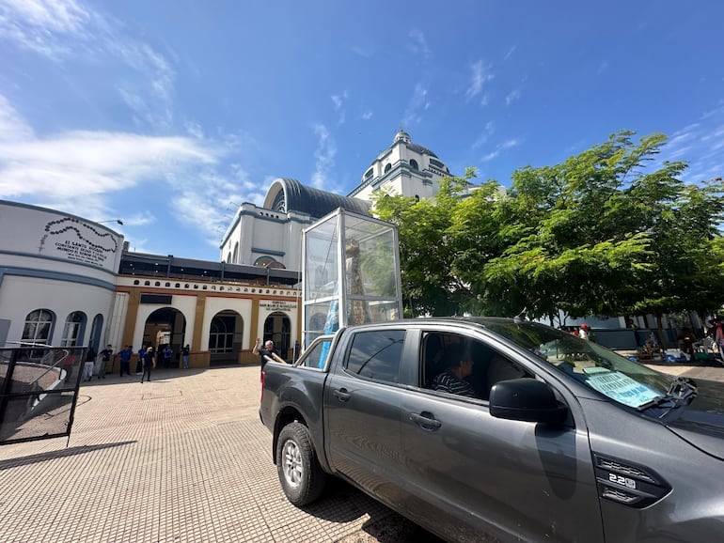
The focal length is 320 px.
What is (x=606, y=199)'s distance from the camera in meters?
7.79

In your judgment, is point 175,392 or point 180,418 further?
point 175,392

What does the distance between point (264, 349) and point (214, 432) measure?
7.76 feet

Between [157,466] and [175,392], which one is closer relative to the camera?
[157,466]

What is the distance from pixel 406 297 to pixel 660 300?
10993mm

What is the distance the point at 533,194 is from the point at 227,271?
26.3 m

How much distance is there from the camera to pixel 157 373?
17781 mm

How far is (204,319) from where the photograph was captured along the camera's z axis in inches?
811

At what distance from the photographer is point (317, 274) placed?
9.09 m

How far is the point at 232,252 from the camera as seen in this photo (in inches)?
1672

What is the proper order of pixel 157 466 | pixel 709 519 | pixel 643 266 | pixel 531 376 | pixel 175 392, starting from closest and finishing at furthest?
pixel 709 519, pixel 531 376, pixel 157 466, pixel 643 266, pixel 175 392

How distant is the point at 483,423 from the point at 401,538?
1.71m

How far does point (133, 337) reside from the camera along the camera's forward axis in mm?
18484

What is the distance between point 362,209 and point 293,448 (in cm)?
4233

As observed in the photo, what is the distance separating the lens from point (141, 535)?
2836 millimetres

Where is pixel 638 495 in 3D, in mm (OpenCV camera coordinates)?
(1161, 940, 1328)

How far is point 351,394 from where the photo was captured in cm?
278

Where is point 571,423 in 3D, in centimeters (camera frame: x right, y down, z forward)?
(106, 77, 160)

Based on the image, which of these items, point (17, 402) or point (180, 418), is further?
point (180, 418)

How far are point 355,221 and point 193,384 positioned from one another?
10.2m

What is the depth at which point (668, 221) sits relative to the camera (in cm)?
798

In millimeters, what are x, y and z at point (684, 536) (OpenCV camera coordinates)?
(1221, 1007, 1201)

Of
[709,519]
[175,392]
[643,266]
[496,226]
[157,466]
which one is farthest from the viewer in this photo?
[175,392]
